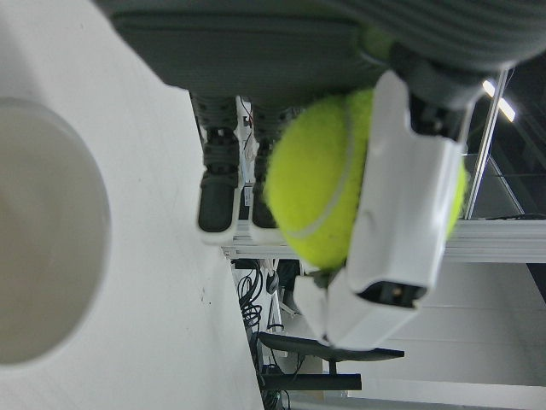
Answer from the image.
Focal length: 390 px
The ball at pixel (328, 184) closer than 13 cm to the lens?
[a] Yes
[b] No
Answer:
a
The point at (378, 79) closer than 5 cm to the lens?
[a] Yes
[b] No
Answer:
b
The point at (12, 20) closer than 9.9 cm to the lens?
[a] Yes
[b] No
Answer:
b
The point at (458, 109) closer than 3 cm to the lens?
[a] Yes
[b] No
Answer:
b
